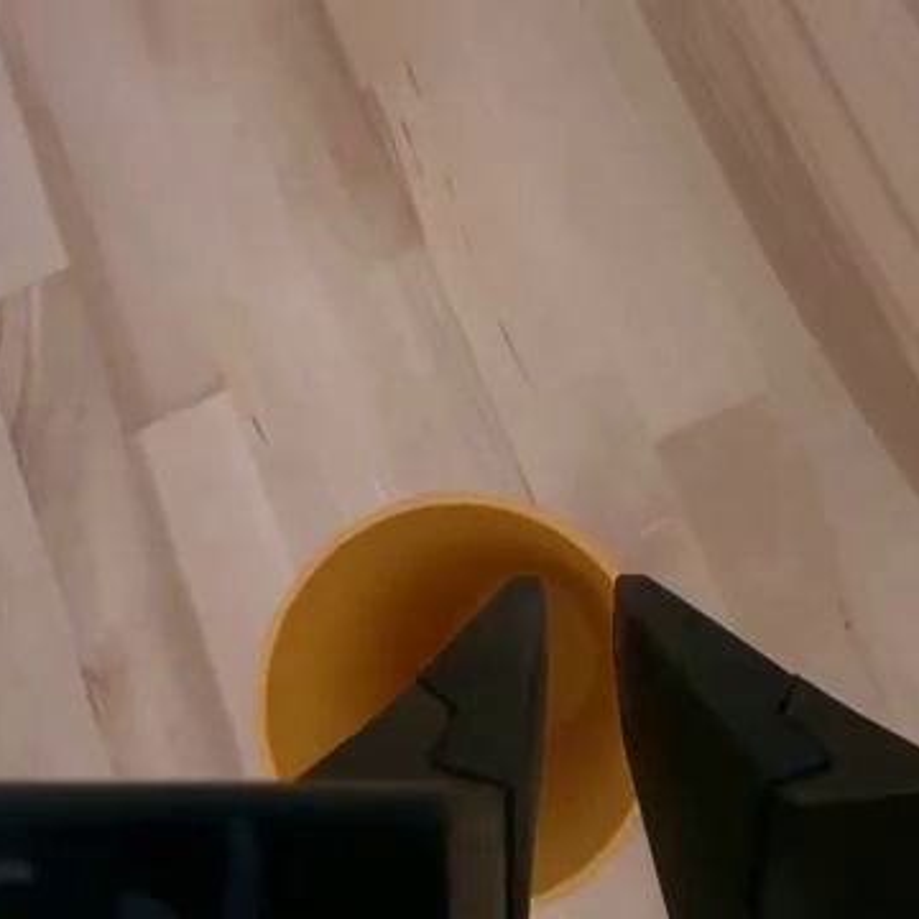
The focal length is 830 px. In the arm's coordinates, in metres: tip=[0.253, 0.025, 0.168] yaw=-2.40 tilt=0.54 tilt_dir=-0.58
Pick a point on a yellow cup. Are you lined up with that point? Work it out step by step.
Yellow cup: at (379, 603)
Spot straight below the gripper: (622, 601)
Error right in the image ~ -0.058 m
Error up in the image ~ 0.000 m
Image right, in the arm's axes = (cos(yaw), sin(yaw)) = (cos(-2.40), sin(-2.40)) = (-0.737, -0.675)
Image up, in the arm's axes = (-sin(yaw), cos(yaw)) = (0.675, -0.737)
Move = error right * image right + error up * image up = -0.058 * (-0.737, -0.675) + 0.000 * (0.675, -0.737) = (0.043, 0.039) m
Goal = tip + move = (0.253, 0.025) + (0.043, 0.039) = (0.296, 0.064) m
Distance to move = sqrt(0.043**2 + 0.039**2) = 0.058 m
Lined up (within 0.02 m)? 0.058 >= 0.02, so no
